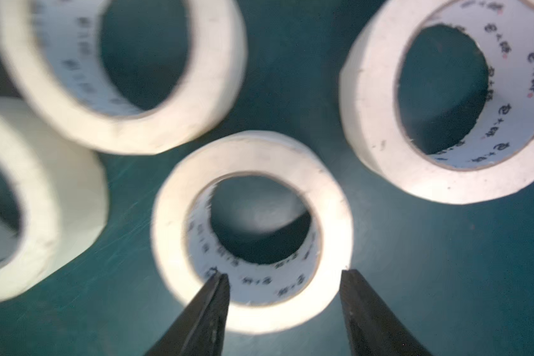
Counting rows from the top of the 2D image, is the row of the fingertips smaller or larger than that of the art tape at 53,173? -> larger
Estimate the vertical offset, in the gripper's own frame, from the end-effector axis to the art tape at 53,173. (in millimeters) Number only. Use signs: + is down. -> -33
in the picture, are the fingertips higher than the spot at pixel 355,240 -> no
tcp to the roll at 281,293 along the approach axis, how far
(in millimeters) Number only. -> 25
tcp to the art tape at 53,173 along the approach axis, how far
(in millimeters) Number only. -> 45
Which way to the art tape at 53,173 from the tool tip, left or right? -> left
